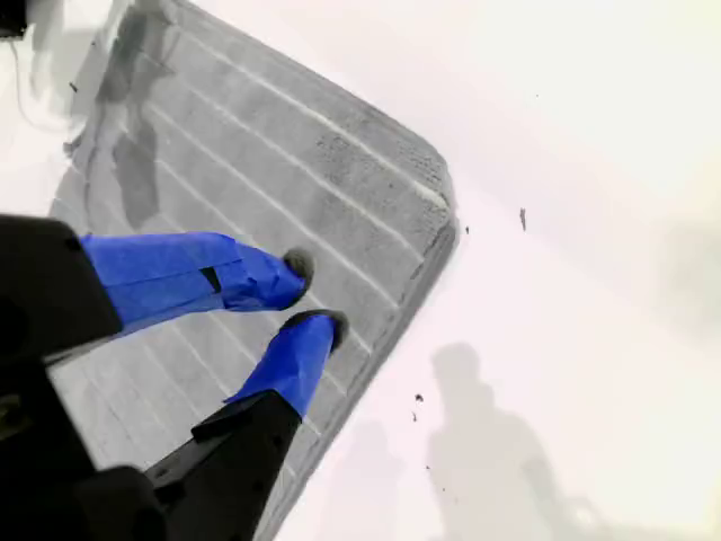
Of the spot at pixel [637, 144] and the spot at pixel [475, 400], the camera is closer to the spot at pixel [637, 144].
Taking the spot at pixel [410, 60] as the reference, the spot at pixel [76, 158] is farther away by 18 cm.
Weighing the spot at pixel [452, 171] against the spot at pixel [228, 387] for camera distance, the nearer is the spot at pixel [452, 171].
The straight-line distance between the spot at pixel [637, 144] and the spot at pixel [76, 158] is 40 cm.
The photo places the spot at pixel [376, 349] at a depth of 23 cm.
